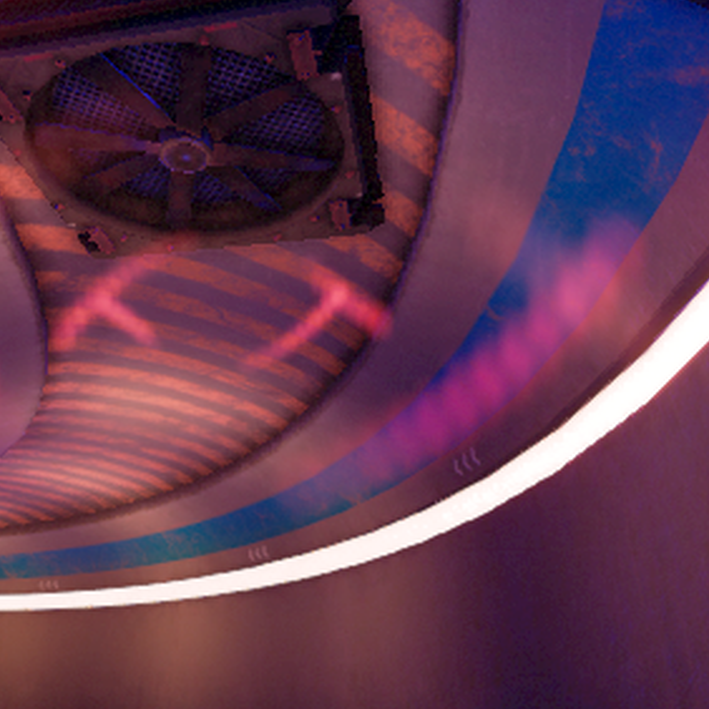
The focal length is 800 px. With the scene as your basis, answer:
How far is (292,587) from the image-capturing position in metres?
30.7

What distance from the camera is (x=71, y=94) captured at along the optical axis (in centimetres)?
1182

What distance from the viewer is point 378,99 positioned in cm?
1281

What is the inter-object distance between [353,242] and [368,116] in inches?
185

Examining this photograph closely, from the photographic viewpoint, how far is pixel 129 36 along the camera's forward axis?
32.9 feet

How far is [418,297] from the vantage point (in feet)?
55.8

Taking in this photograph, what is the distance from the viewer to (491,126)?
12005 mm

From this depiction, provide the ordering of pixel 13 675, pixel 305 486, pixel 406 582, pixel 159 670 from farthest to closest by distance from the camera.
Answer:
1. pixel 13 675
2. pixel 159 670
3. pixel 305 486
4. pixel 406 582

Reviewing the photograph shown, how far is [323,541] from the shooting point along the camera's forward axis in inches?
1135

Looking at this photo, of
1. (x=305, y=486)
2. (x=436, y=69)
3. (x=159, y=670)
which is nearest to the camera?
(x=436, y=69)

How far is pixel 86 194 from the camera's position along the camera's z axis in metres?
13.8

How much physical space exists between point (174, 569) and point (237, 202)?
26109mm

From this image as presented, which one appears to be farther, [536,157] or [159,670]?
[159,670]

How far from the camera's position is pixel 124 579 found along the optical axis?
38959 mm

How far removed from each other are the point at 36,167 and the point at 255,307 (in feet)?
25.9

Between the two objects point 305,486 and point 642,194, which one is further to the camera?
point 305,486

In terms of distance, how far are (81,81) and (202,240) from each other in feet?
13.2

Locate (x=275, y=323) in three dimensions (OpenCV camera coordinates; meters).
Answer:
(-2.12, -0.83, 20.37)

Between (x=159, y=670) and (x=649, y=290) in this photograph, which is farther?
(x=159, y=670)

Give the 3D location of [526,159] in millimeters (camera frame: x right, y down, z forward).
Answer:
(2444, -2913, 12353)

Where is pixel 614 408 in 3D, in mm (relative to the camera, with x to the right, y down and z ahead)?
(4491, 916, 15465)

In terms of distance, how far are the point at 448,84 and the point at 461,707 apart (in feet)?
50.0

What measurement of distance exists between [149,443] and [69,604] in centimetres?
1751
